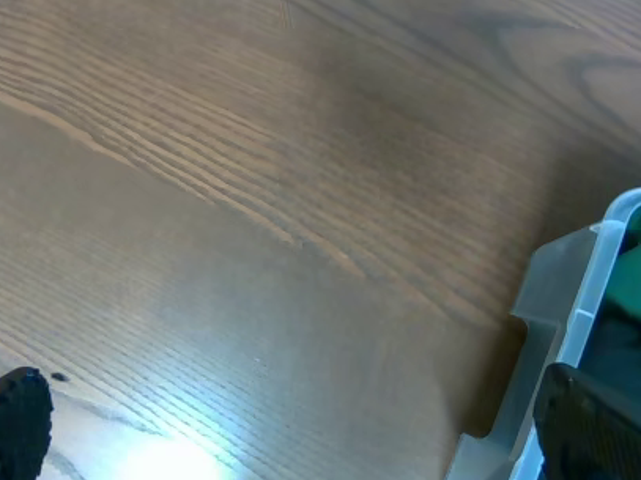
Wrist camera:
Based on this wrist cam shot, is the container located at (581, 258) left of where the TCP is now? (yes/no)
No.
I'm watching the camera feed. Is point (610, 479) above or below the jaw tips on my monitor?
Below.
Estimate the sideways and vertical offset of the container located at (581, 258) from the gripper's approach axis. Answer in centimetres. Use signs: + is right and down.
[18.7, 9.3]
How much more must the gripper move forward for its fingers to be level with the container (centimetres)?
20.1
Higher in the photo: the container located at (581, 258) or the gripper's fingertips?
The container located at (581, 258).
